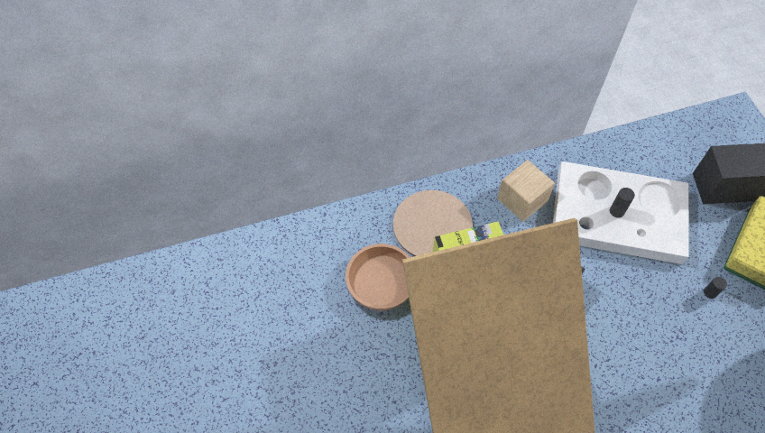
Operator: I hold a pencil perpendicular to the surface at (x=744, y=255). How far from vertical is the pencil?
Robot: 0°
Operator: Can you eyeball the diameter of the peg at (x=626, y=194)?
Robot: 0.02 meters
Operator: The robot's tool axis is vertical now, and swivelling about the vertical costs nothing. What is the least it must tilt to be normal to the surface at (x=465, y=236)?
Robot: 0°
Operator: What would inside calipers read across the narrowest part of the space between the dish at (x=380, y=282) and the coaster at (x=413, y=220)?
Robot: 0.01 meters
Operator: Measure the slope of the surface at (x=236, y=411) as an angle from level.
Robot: 0°
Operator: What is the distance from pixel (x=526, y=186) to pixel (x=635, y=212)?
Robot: 0.13 meters
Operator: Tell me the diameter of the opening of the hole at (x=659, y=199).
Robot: 0.05 meters
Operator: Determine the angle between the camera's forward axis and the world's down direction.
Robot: 30°
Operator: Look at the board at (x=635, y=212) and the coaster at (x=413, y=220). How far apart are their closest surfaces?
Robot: 0.09 meters
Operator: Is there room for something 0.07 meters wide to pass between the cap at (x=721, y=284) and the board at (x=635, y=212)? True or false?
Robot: False
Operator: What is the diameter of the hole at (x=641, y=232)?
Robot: 0.01 meters
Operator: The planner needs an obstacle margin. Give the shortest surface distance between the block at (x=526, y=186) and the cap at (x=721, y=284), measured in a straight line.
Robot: 0.20 meters
